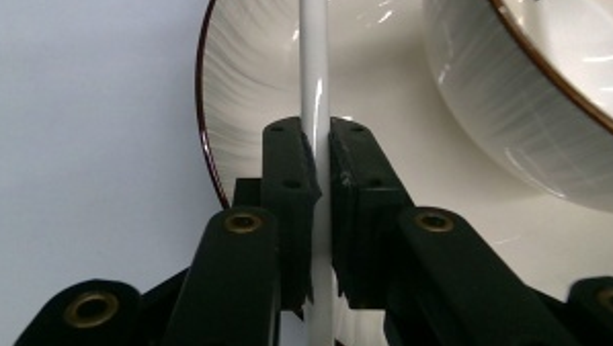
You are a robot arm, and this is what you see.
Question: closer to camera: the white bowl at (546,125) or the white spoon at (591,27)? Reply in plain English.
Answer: The white bowl is closer to the camera.

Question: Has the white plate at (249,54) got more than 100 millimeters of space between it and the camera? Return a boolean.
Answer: True

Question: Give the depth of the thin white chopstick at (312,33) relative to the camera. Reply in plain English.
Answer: Roughly 102 millimeters from the viewpoint.

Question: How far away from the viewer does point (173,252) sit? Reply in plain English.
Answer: Roughly 137 millimeters from the viewpoint.

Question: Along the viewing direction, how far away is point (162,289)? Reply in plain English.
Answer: Its depth is about 71 millimeters.

